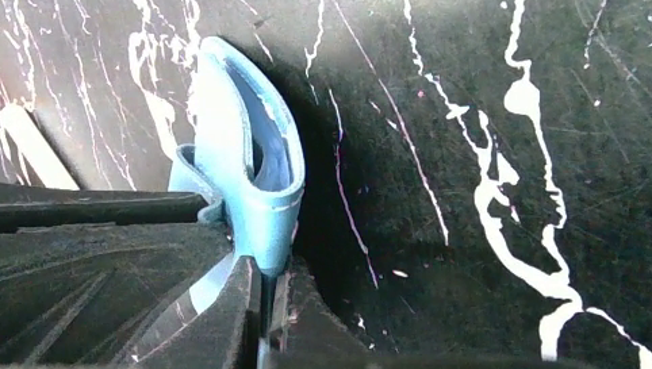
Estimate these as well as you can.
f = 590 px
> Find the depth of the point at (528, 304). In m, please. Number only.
0.126
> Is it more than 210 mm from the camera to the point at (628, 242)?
no
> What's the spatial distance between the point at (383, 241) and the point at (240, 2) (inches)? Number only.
3.0
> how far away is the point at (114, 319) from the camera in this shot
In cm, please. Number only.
15.9
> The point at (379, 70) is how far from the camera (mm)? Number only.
136
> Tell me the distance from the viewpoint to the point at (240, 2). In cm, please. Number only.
16.3
